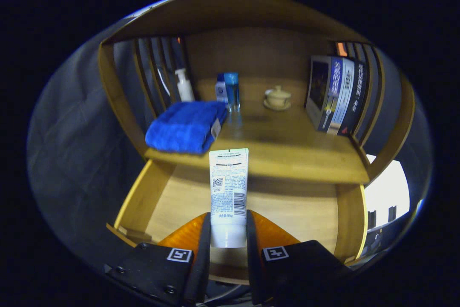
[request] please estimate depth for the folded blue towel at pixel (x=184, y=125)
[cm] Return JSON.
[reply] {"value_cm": 28}
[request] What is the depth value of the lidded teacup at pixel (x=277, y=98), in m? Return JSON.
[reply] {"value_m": 0.36}
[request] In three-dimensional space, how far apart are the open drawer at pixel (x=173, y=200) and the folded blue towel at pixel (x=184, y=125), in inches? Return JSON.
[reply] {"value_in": 8}
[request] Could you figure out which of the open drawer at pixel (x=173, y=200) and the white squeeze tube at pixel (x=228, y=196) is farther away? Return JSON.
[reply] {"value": "open drawer"}
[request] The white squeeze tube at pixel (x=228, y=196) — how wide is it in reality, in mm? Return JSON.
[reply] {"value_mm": 35}
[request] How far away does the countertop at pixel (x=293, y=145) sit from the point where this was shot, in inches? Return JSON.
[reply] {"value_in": 11}
